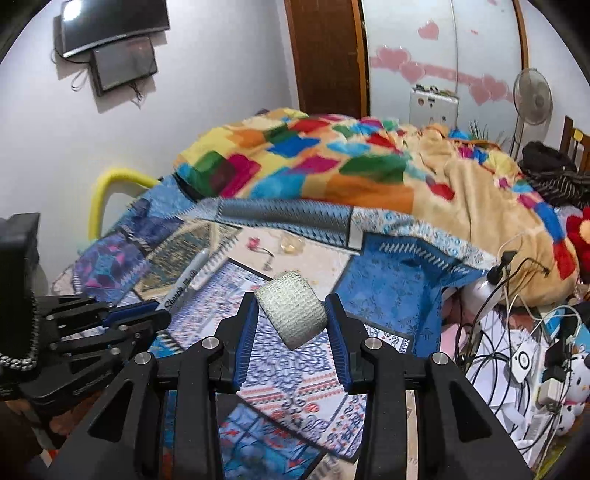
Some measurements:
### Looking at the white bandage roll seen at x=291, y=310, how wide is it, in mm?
27 mm, roughly.

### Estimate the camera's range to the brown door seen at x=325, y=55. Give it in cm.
I'd estimate 185.7 cm.

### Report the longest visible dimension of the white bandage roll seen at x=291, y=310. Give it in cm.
Estimated 3.8 cm.

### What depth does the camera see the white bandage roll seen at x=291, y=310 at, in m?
It's roughly 0.111 m from the lens.

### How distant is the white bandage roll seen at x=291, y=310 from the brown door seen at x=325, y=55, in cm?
Best guess: 277.3 cm.

